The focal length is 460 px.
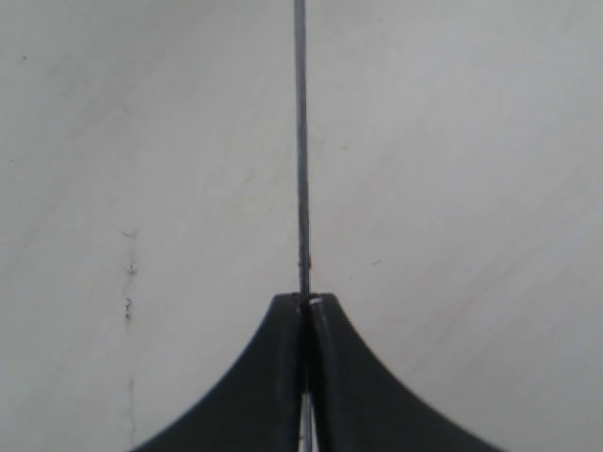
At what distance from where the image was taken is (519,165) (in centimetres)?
23.2

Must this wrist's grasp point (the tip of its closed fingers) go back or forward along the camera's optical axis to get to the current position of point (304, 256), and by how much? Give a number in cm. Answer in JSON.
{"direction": "forward", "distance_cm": 13.3}

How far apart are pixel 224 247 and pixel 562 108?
18.6cm

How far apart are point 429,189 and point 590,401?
14.3 cm

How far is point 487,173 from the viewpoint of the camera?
0.769 feet

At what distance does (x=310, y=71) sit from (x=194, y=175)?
0.08 meters

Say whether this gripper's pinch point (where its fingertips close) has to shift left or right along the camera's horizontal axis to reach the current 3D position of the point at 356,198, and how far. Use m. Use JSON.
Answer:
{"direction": "right", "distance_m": 0.028}

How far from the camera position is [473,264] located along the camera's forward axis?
24.3 cm

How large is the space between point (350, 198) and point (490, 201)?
70mm

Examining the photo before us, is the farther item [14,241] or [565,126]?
[14,241]

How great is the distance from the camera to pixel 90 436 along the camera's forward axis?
0.29 m

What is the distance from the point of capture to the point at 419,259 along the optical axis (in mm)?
246

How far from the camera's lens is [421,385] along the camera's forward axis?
258 millimetres

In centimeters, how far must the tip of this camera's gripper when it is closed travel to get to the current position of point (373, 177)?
13.5

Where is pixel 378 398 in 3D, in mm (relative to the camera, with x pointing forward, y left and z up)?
(71, -12, -30)

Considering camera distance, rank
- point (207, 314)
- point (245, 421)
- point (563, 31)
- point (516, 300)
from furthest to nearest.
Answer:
point (207, 314), point (516, 300), point (563, 31), point (245, 421)

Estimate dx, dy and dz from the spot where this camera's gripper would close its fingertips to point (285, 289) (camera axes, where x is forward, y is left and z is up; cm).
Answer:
(13.9, 0.9, -1.5)

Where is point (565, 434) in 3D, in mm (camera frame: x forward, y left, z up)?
(254, -145, -125)

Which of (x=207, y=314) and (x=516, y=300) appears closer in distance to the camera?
(x=516, y=300)

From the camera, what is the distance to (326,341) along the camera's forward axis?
3.56 inches

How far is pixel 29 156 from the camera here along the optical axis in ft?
0.86

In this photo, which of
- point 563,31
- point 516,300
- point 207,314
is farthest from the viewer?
point 207,314

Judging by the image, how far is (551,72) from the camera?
0.735 ft

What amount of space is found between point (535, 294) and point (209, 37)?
0.21 meters

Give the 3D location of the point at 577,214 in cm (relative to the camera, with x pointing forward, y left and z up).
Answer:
(23.3, -13.8, -0.5)

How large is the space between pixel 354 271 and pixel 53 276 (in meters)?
0.18

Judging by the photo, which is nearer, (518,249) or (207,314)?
(518,249)
